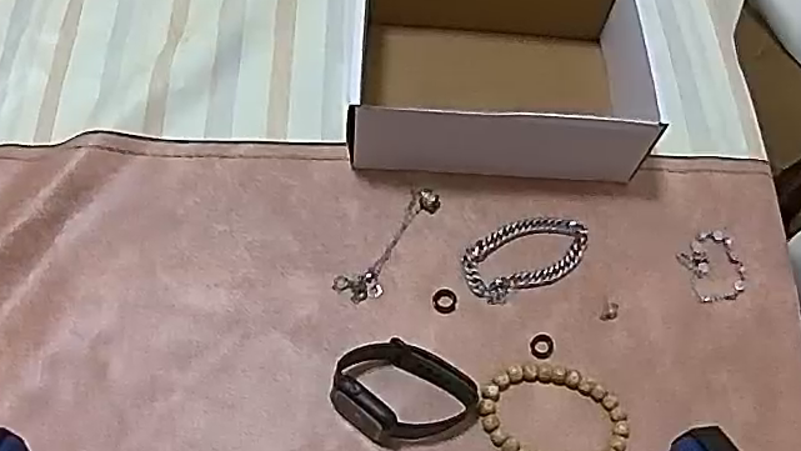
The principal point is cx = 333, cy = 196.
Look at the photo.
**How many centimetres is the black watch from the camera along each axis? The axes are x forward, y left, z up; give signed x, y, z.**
(37.9, -1.3, -10.3)

